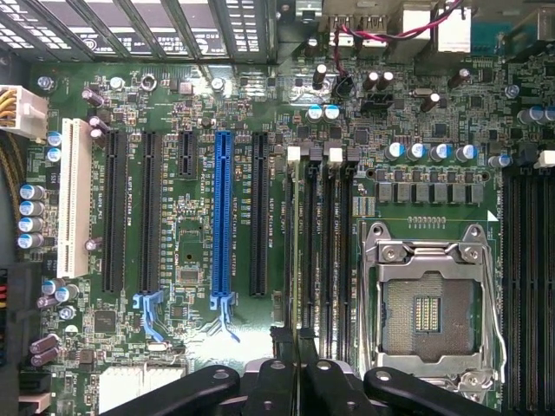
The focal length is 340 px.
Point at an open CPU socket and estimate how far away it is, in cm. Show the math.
Position in the image: (428, 308)
Edge pixels: (358, 310), (497, 313)
Span in pixels = √((497 - 358)² + (313 - 310)²) = 139 px
True span ≈ 7.9 cm
Distance from the camera = focal length · true span / span in pixels = 340 · 7.9 / 139 = 19.3 cm
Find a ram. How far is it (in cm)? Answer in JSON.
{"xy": [294, 243], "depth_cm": 18.7}
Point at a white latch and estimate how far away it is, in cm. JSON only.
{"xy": [294, 154], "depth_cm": 17.6}
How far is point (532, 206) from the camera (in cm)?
19.3
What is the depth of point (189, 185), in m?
0.195
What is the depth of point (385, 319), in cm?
19.0
